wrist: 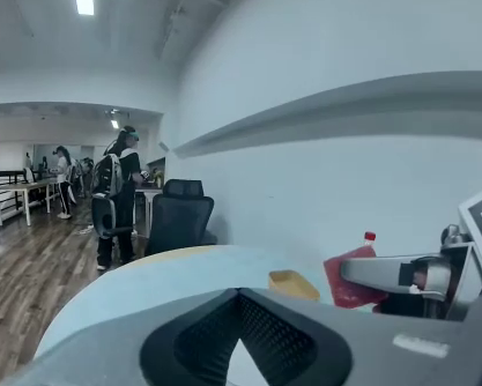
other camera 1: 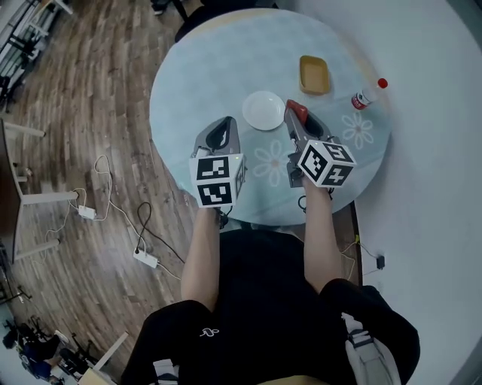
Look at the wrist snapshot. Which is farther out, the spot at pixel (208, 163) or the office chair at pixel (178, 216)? the spot at pixel (208, 163)
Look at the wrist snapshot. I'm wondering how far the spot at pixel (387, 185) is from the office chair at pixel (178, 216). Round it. 138 centimeters
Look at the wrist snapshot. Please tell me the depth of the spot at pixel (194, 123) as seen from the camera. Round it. 193 centimeters
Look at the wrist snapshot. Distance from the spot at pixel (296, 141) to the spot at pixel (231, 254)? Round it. 71 centimeters
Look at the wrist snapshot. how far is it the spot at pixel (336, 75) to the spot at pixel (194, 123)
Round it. 165 centimeters
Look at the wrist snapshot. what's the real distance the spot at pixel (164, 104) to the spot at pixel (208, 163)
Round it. 186 centimeters
